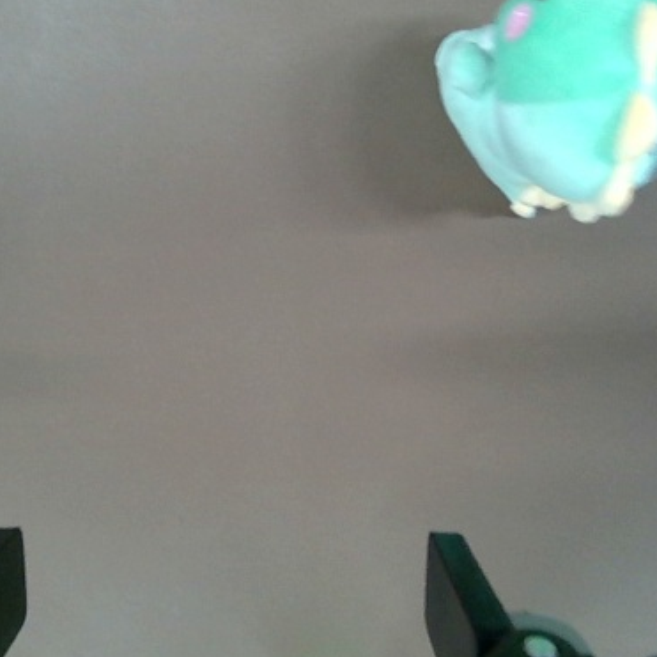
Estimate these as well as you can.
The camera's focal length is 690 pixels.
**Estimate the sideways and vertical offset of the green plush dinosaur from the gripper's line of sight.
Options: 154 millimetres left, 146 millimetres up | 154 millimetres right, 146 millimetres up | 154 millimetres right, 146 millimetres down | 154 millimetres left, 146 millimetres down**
154 millimetres right, 146 millimetres up

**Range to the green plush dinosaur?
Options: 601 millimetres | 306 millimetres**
306 millimetres

